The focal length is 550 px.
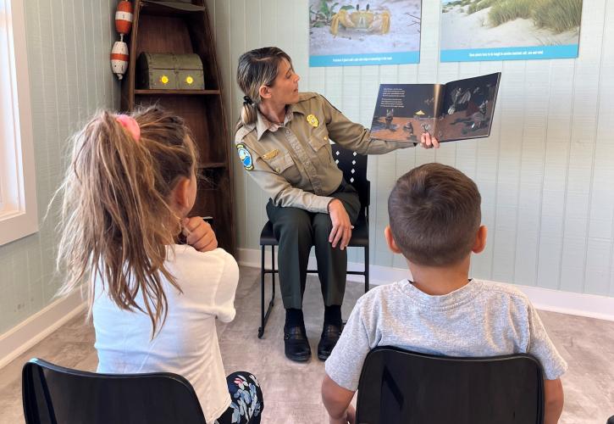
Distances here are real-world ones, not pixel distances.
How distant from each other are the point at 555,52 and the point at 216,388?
86.6 inches

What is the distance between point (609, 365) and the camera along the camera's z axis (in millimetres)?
2152

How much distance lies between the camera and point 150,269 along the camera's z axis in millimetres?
915

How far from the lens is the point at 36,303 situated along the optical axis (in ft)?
7.85

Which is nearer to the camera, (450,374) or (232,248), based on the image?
(450,374)

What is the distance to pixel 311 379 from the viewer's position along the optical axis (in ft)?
6.77

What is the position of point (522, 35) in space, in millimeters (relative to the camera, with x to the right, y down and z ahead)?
(979, -804, 2523)

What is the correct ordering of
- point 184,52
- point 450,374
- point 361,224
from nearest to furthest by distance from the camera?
1. point 450,374
2. point 361,224
3. point 184,52

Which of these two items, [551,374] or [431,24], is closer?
[551,374]

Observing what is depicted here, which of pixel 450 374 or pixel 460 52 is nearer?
pixel 450 374

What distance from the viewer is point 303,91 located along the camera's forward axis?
303cm

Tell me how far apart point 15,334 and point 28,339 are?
0.30 ft

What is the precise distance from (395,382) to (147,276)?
0.44 metres

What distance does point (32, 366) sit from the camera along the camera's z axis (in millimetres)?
854

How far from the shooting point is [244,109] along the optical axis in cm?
235

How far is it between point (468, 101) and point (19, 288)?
78.1 inches

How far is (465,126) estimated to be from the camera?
7.18ft

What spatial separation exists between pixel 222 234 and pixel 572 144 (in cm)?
191

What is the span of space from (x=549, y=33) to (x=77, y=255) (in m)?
2.30

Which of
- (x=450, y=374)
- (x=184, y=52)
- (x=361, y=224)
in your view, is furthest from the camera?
(x=184, y=52)

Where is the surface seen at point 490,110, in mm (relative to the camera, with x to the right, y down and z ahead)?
(714, -393, 2152)

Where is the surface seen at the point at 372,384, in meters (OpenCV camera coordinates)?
(0.10, 0.28, 0.89)

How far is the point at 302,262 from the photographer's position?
2.24 m
